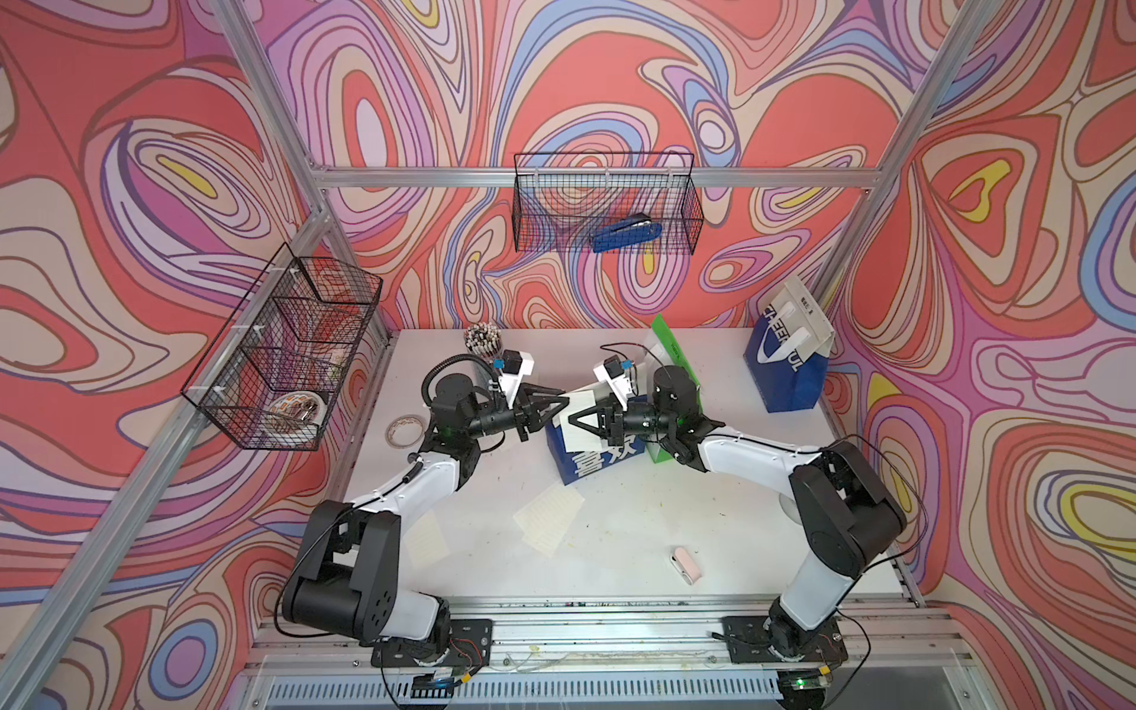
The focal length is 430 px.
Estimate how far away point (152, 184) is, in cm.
57.7
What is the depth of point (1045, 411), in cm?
61.1
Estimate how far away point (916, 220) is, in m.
0.84
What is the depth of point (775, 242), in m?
1.05
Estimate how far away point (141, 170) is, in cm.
56.3
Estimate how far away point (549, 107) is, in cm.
83.7
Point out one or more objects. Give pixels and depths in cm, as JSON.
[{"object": "blue stapler in basket", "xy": [639, 228], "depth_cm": 90.5}, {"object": "dark blue paper bag", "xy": [781, 374], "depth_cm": 95.8}, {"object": "aluminium base rail", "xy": [612, 652], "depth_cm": 74.3}]
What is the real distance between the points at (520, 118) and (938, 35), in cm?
74.2
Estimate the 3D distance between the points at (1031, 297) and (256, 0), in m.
1.27
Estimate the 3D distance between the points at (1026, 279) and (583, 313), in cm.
86.4
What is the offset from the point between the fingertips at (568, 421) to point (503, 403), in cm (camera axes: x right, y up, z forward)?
-10.9, 3.7, -6.4
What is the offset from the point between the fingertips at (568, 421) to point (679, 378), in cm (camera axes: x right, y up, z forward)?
18.0, 7.9, -9.6
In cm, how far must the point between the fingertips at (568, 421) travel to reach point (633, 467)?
23.4
